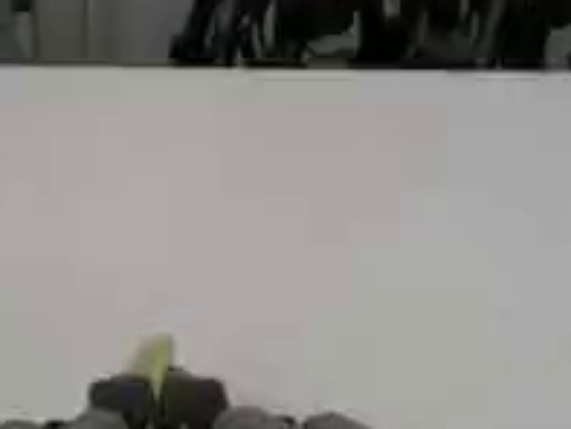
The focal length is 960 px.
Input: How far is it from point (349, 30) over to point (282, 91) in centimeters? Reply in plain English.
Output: The actual distance between point (349, 30) and point (282, 91) is close to 56.1 centimetres.
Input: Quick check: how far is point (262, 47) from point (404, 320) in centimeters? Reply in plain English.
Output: The actual distance between point (262, 47) and point (404, 320) is close to 69.6 centimetres.
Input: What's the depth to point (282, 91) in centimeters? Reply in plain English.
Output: The distance from the camera to point (282, 91) is 37.6 centimetres.
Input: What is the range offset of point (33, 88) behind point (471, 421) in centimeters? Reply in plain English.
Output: Depth-wise, point (33, 88) exceeds point (471, 421) by 13.7 centimetres.
